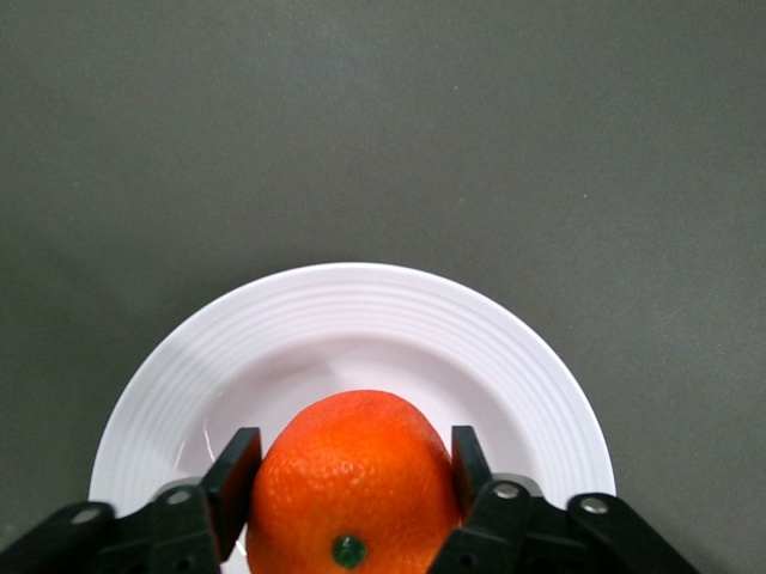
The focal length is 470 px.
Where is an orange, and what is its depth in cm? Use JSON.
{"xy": [352, 487], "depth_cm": 12.2}
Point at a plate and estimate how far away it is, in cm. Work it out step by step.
Location: (302, 335)
Endpoints: (125, 391), (576, 382)
Apparent size = √((576 - 125)² + (391 - 382)²) = 451 px
Real size ≈ 18.4 cm
Distance = focal length · real size / apparent size = 470 · 18.4 / 451 = 19.2 cm
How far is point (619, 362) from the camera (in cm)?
22.0
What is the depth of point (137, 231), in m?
0.22
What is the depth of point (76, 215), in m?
0.22
